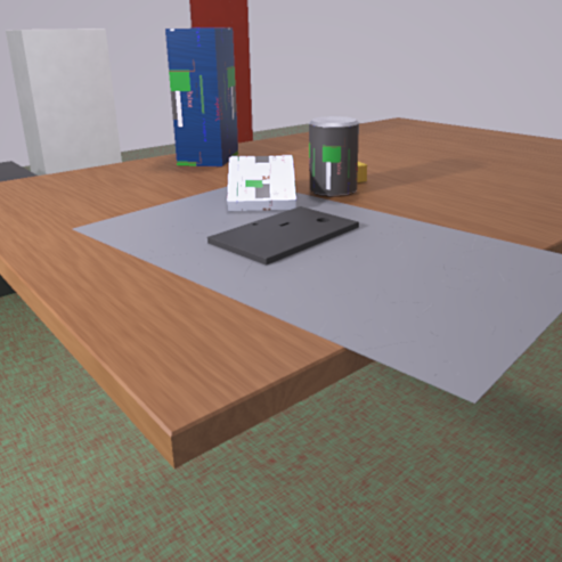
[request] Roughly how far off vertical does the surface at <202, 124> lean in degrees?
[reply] 0
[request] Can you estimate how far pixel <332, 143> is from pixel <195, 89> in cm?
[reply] 32.1
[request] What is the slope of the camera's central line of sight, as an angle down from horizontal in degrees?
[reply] 25
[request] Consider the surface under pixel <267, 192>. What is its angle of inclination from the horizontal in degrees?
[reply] 24
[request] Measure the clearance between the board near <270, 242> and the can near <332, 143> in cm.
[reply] 8.0
